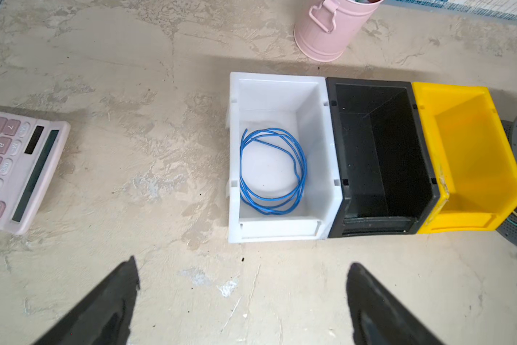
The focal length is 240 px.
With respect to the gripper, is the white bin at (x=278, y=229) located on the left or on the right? right
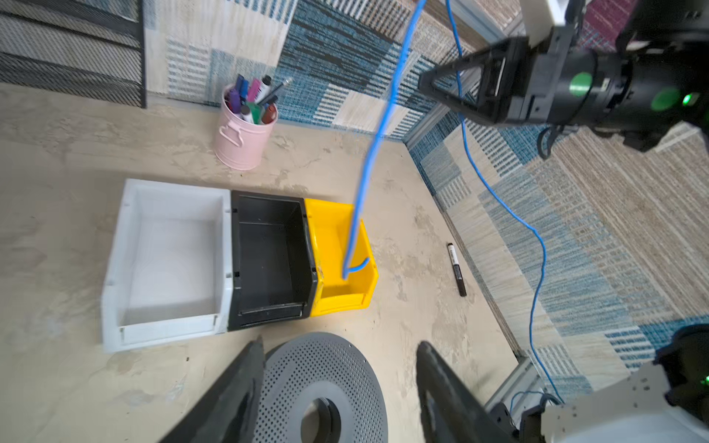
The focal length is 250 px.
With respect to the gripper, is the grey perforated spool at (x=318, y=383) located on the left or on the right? left
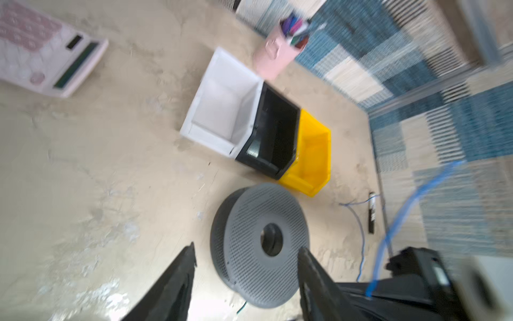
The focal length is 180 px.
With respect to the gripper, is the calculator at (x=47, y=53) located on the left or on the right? left
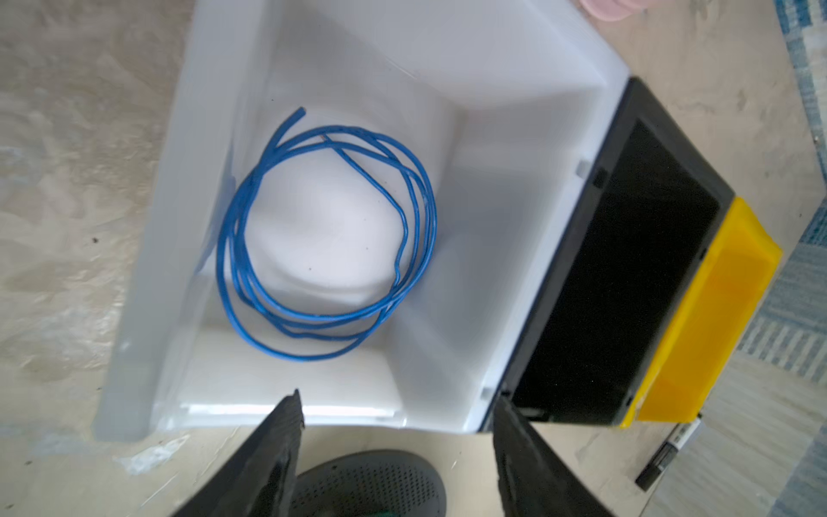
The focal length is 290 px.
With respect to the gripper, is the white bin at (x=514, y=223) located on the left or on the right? right
